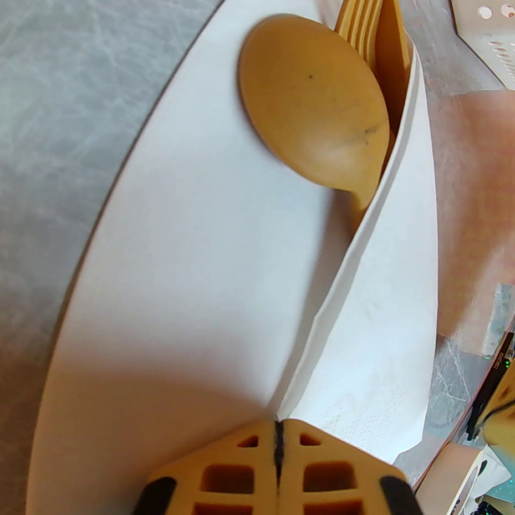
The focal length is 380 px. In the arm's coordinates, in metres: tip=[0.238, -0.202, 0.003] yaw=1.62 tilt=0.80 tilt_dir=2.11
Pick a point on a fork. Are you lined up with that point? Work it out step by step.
Fork: at (362, 9)
Spot straight below the gripper: (246, 413)
Error right in the image ≈ 0.025 m
Error up in the image ≈ 0.110 m
Image right, in the arm's axes = (cos(yaw), sin(yaw)) = (cos(1.62), sin(1.62)) = (-0.049, 0.999)
Image up, in the arm's axes = (-sin(yaw), cos(yaw)) = (-0.999, -0.049)
Move = error right · image right + error up · image up = 0.025 · (-0.049, 0.999) + 0.110 · (-0.999, -0.049) = (-0.111, 0.020) m
New position = tip + move = (0.238, -0.202) + (-0.111, 0.020) = (0.127, -0.182) m
Distance to move = √((-0.111)² + 0.020²) = 0.113 m
Lined up (within 0.02 m)? 0.113 ≥ 0.02, so no
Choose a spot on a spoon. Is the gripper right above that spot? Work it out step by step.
Spoon: at (315, 108)
Spot straight below the gripper: (246, 413)
Error right in the image ≈ 0.003 m
Error up in the image ≈ 0.075 m
Image right, in the arm's axes = (cos(yaw), sin(yaw)) = (cos(1.62), sin(1.62)) = (-0.049, 0.999)
Image up, in the arm's axes = (-sin(yaw), cos(yaw)) = (-0.999, -0.049)
Move = error right · image right + error up · image up = 0.003 · (-0.049, 0.999) + 0.075 · (-0.999, -0.049) = (-0.075, -0.001) m
New position = tip + move = (0.238, -0.202) + (-0.075, -0.001) = (0.163, -0.203) m
Distance to move = √((-0.075)² + (-0.001)²) = 0.075 m
Lined up (within 0.02 m)? 0.075 ≥ 0.02, so no
